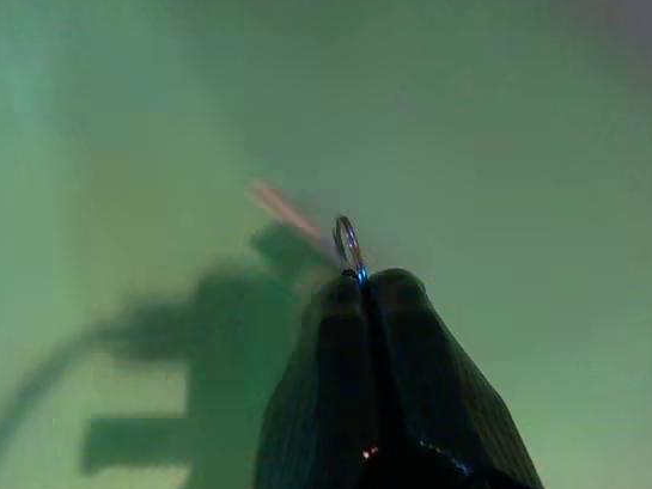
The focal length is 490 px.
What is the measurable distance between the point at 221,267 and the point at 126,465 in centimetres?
6.8

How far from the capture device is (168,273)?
168 mm

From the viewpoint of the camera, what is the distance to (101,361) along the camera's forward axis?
15.2 centimetres

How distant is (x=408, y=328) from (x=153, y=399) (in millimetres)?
109

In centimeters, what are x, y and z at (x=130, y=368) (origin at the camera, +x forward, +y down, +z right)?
(15.3, 3.9, -6.1)

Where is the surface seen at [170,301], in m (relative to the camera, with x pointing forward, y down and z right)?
(0.164, 0.019, -0.052)

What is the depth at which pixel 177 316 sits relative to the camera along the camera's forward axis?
6.37 inches

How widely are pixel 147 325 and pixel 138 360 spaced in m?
0.011

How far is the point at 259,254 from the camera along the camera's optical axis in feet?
0.572

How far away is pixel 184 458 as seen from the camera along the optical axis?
0.478 feet

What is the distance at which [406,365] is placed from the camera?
0.214 ft

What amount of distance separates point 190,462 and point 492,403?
0.111m

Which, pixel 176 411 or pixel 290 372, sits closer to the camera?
pixel 290 372

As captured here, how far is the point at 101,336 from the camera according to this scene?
0.155 meters

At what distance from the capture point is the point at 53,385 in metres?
0.147

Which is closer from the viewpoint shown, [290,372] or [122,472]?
[290,372]
